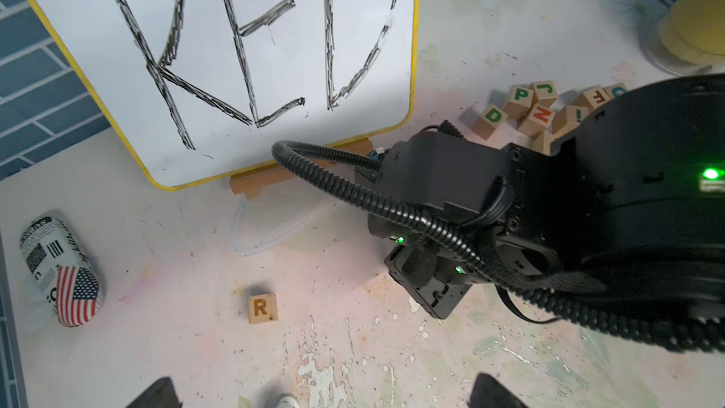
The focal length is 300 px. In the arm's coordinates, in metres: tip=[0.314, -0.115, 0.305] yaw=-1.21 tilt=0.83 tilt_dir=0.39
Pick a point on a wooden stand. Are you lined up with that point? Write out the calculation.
Wooden stand: pixel (248, 183)
Where the gripper would land if lowered vertically: (333, 343)
Error right in the picture ≈ -0.107 m
Error up in the picture ≈ 0.181 m
Picture right, in the arm's axes = (cos(yaw), sin(yaw)) = (cos(-1.21), sin(-1.21)) = (0.353, -0.936)
Picture up, in the arm's axes = (-sin(yaw), cos(yaw)) = (0.936, 0.353)
Move = error right · picture right + error up · picture up = -0.107 · (0.353, -0.936) + 0.181 · (0.936, 0.353) = (0.132, 0.164) m
Goal = tip + move = (0.314, -0.115) + (0.132, 0.164) = (0.446, 0.049) m
Distance to move = √(0.132² + 0.164²) = 0.211 m
Lined up (within 0.02 m)? 0.211 ≥ 0.02, so no
